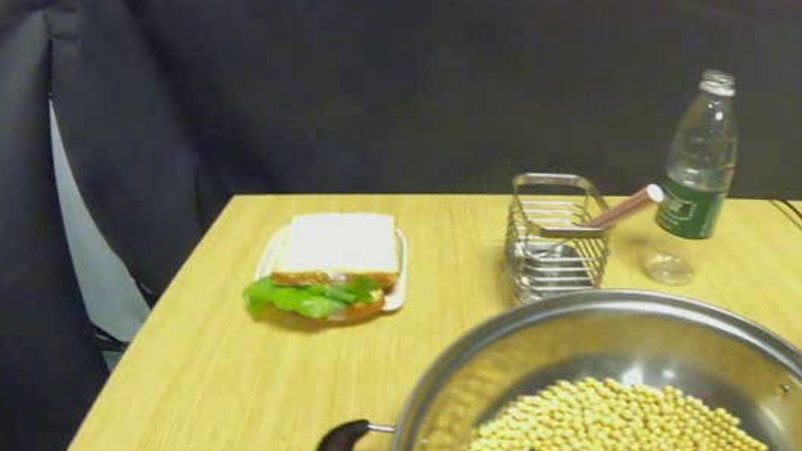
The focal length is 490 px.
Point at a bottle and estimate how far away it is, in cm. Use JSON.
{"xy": [700, 162], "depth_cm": 37.6}
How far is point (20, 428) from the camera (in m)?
0.518
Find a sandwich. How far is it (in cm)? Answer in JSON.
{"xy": [334, 265], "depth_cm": 38.7}
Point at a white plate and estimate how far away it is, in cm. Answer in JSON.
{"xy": [389, 307], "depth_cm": 40.3}
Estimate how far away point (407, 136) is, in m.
0.670
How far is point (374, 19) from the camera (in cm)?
56.4
